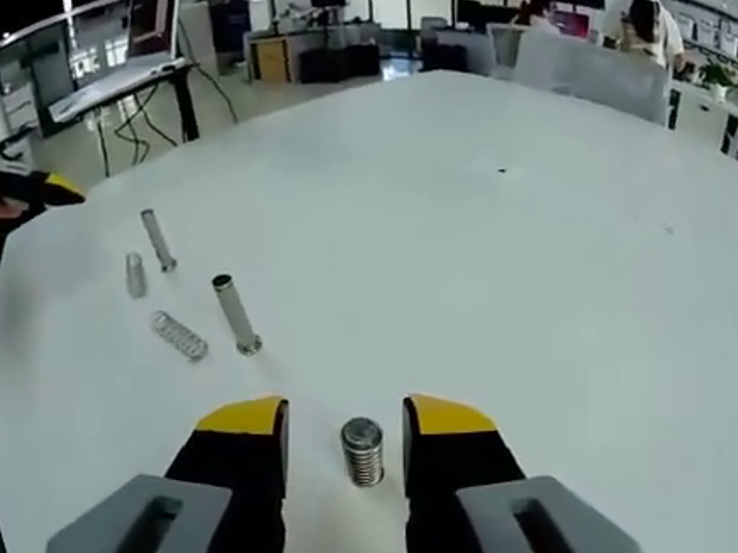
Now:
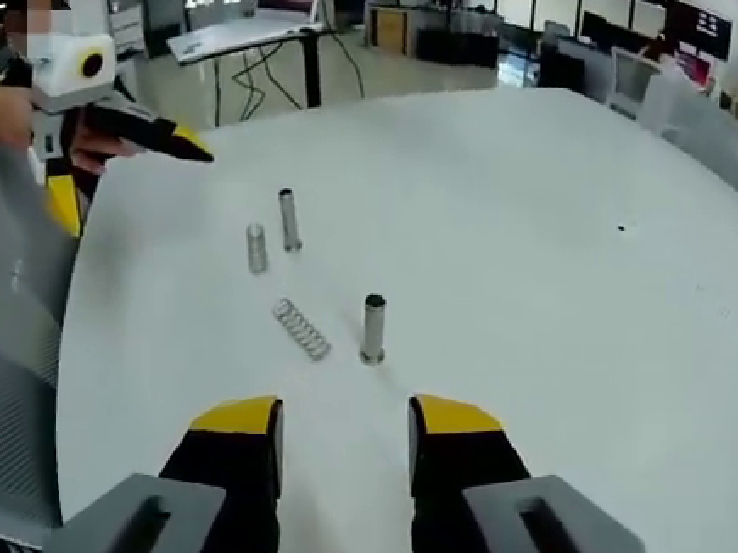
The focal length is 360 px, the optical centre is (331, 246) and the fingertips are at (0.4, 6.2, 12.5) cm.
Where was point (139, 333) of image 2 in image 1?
[45, 377]
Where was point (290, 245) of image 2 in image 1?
[166, 265]
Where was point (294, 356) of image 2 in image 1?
[176, 361]
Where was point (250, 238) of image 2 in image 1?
[129, 267]
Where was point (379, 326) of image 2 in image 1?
[239, 310]
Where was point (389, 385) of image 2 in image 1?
[269, 370]
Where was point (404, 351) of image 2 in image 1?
[280, 335]
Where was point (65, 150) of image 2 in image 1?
out of view
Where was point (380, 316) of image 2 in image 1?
[235, 297]
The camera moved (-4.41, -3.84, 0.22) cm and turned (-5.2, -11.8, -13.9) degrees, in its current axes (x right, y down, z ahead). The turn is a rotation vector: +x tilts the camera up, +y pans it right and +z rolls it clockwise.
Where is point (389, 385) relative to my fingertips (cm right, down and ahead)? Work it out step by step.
Same point in image 1: (269, 370)
Lens distortion: too large to triangulate
Depth ≈ 21.4 cm
Right of the camera ≈ 3.7 cm
Down from the camera ≈ 8.9 cm
From the fingertips = (right, down, depth) - fingertips = (3.7, 8.9, 21.4) - (0.4, 6.2, 12.5) = (3.3, 2.7, 8.9) cm
Would closing now pinch that exact spot? no
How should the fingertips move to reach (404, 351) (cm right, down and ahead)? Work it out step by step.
Same point in image 1: (280, 335)
Lens distortion: too large to triangulate
Depth ≈ 23.3 cm
Right of the camera ≈ 4.9 cm
Down from the camera ≈ 7.2 cm
From the fingertips = (right, down, depth) - fingertips = (4.9, 7.2, 23.3) - (0.4, 6.2, 12.5) = (4.5, 1.0, 10.8) cm
Would closing now pinch that exact spot? no
